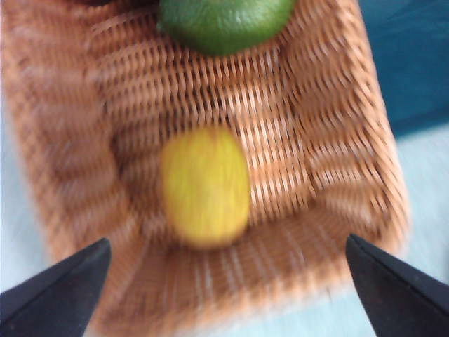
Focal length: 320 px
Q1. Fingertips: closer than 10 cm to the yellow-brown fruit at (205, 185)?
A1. yes

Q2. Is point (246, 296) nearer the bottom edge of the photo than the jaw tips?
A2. yes

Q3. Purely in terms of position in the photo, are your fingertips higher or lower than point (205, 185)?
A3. lower

